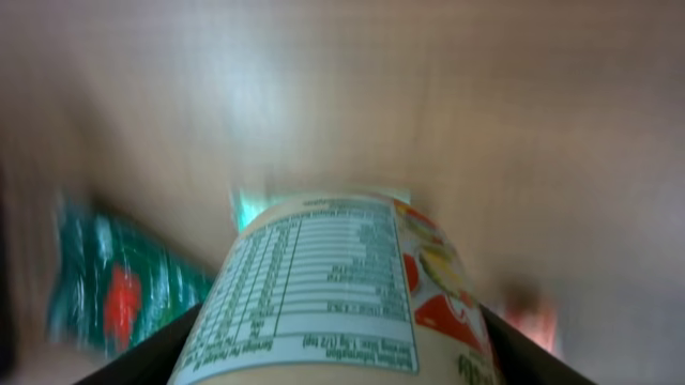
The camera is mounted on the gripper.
need distance pixel (x=176, y=195) to pixel (x=552, y=230)
[millimeters] -> roughly 269 mm
Check whether the distance from the camera to pixel (x=176, y=195) is below 490 mm. -> yes
How much distance separates the camera from pixel (x=169, y=57), in millimeters? -> roughly 262 mm
what is distance of pixel (x=455, y=235) to the camera
[millimeters] -> roughly 223 mm
Pixel (x=552, y=230) or pixel (x=256, y=101), which one's closer? -> pixel (x=552, y=230)
How far from the camera would you say pixel (x=392, y=77) is, in millimeters? -> roughly 221 mm
Find the real distance, not the image one, between pixel (x=455, y=235) and pixel (x=531, y=289). [millimeters] -> roughly 56 mm
